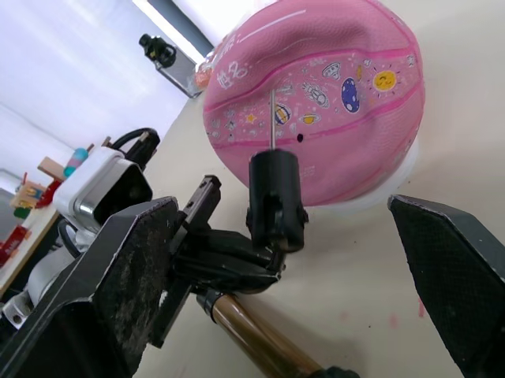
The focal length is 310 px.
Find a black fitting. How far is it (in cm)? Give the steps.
Location: (275, 201)
Opposite edges: (277, 149), (277, 246)
Size in pixels = 246 - 149 = 97 px
Actual size ≈ 3.6 cm
Distance from the camera = focal length · actual size / size in pixels = 310 · 3.6 / 97 = 11.5 cm
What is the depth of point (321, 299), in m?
0.24
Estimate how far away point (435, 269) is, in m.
0.08
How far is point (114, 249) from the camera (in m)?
0.06
